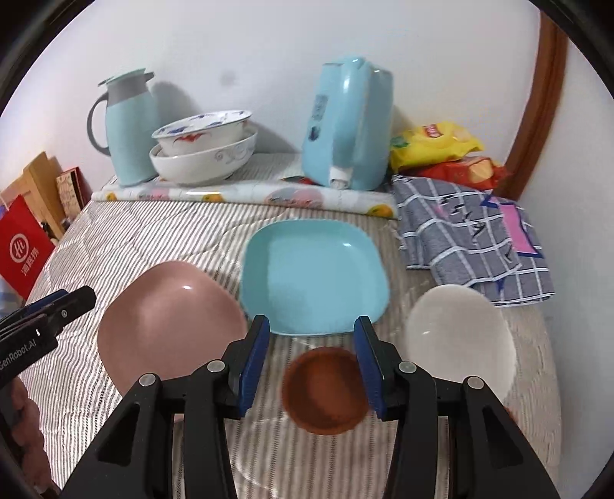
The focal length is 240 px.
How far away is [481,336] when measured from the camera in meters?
0.18

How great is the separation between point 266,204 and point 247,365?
279mm

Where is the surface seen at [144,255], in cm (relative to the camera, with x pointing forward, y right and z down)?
(26.5, -23.0, -0.9)

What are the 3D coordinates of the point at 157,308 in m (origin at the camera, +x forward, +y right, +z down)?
(0.206, -0.161, 0.049)

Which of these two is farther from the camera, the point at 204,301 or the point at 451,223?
the point at 451,223

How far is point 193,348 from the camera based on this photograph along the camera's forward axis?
18.9 centimetres

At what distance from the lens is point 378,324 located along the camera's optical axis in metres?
0.23

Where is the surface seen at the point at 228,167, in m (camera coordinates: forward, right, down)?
(0.325, -0.127, -0.143)

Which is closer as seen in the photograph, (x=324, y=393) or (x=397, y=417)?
(x=397, y=417)

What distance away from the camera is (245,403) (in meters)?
0.07

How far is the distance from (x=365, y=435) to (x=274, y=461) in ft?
0.26

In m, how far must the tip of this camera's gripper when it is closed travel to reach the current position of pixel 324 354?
0.07

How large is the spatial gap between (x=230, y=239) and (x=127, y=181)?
1.026 feet

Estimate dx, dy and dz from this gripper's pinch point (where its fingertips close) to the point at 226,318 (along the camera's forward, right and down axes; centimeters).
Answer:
(6.7, -7.7, 1.3)

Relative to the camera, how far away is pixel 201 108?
380mm

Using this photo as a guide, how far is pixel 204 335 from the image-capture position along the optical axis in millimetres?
195

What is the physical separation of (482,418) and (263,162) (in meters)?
0.47

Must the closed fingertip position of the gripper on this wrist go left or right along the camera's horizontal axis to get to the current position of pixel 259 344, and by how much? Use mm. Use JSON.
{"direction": "left", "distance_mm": 23}

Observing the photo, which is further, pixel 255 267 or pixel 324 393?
pixel 255 267

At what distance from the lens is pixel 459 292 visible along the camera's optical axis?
0.626ft

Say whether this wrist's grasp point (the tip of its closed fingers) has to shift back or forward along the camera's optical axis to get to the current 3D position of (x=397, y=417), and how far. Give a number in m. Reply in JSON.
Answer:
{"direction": "back", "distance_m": 0.068}

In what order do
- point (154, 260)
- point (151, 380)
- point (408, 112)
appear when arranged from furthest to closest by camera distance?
point (408, 112) > point (154, 260) > point (151, 380)

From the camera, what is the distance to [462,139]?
304 millimetres

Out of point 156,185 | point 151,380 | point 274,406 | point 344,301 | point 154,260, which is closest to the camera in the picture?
point 151,380

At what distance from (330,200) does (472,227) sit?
0.20m

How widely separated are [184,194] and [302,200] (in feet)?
0.62

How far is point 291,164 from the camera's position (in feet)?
1.39
